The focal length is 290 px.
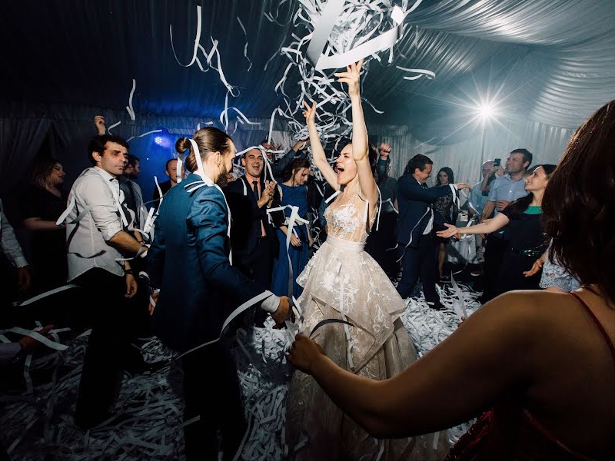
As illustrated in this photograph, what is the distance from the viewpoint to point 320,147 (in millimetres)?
2741

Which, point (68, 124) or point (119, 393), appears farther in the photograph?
point (68, 124)

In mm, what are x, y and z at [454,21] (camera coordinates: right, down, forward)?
(1968, -2796, 3954)

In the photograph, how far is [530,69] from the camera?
5.92 meters

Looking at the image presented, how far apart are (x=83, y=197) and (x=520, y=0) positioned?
5.05 meters

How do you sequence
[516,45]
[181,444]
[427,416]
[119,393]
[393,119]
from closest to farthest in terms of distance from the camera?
1. [427,416]
2. [181,444]
3. [119,393]
4. [516,45]
5. [393,119]

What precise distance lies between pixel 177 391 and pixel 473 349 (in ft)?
9.29

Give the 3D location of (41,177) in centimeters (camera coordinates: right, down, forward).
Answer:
(-300, -59, 318)

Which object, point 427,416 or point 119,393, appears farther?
point 119,393

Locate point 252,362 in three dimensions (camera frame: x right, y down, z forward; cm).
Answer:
(-55, 132, 290)

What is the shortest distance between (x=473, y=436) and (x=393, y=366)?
1.17m

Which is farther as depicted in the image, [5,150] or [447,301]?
[5,150]

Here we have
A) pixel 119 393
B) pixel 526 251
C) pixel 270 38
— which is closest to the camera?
pixel 119 393

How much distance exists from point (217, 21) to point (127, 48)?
1486 millimetres

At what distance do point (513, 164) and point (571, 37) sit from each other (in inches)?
75.5

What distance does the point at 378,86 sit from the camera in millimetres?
6016

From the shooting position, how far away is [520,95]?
655cm

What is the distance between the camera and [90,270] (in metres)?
2.31

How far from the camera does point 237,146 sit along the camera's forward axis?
895 centimetres

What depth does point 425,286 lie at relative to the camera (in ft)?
14.8

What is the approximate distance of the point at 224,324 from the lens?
1371 millimetres

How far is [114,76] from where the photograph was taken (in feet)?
16.0

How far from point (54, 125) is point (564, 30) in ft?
31.7
